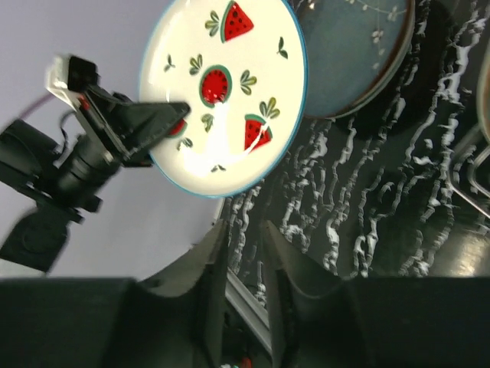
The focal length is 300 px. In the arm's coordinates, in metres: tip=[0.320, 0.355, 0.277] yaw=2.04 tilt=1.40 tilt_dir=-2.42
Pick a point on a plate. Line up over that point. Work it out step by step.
Plate: at (228, 57)
Spot straight below the gripper: (467, 266)
Error right in the image ≈ -0.063 m
Error up in the image ≈ 0.181 m
Image right, in the arm's axes = (cos(yaw), sin(yaw)) = (cos(2.04), sin(2.04)) = (-0.452, 0.892)
Image up, in the arm's axes = (-sin(yaw), cos(yaw)) = (-0.892, -0.452)
Move = error right · image right + error up · image up = -0.063 · (-0.452, 0.892) + 0.181 · (-0.892, -0.452) = (-0.133, -0.138) m
New position = tip + move = (0.320, 0.355) + (-0.133, -0.138) = (0.187, 0.217) m
Distance to move = √((-0.133)² + (-0.138)²) = 0.192 m
Lined up before moving (within 0.02 m)? 0.192 ≥ 0.02, so no
